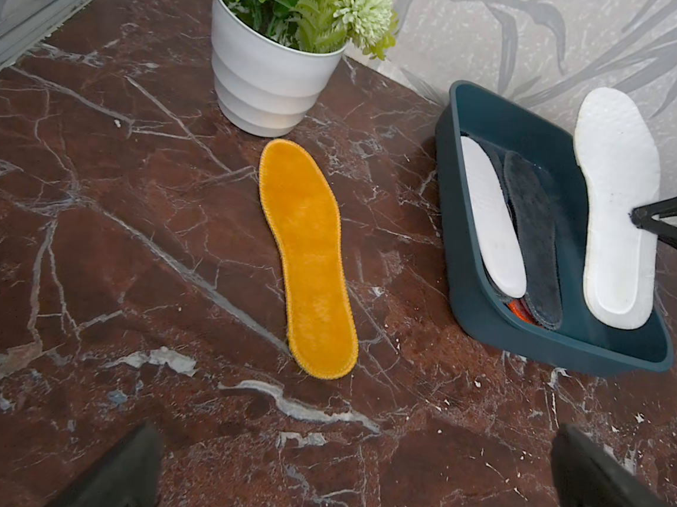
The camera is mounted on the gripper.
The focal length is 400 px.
**Question:** my fingertips and the yellow insole at <297, 197>: how far apart? (Unit: inches) Round it. Number only.
**Answer:** 12

**Question:** Work out how much the end effector should move sideways and vertically to point at the plant pot at <273, 79>. (Unit: inches) Round it.
**Answer:** 3 to the left and 1 up

**Question:** Tell me whether the jaws would still fall short of the teal storage box at <588, 347> once pushed 6 inches along their axis. (Y/N)
**Answer:** Y

**Question:** From the tips of the fingers, how far is it to the white insole at <615, 148>? (Unit: inches) Round it. Number only.
**Answer:** 16

**Question:** Looking down the gripper's axis, how far ahead of the tips is the plant pot at <273, 79>? (Unit: inches) Round it. Number only.
**Answer:** 12

**Question:** Which side would I find the teal storage box at <588, 347> on relative to my fingers, left or right?
**Answer:** right

